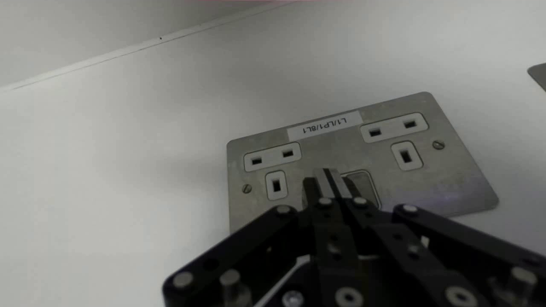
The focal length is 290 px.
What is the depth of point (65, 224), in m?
0.214
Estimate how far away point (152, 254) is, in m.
0.183
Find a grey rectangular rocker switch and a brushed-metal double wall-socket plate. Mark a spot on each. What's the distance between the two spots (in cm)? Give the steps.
Grey rectangular rocker switch: at (365, 184), depth ~ 17.2 cm
Brushed-metal double wall-socket plate: at (333, 149), depth ~ 19.0 cm
Difference across the image ~ 2.5 cm
Depth difference = 19.0 - 17.2 = 1.8 cm
Total distance = sqrt(difference across the image**2 + depth difference**2) = sqrt(2.5**2 + 1.8**2) = 3.1 cm
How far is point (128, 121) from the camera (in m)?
0.260
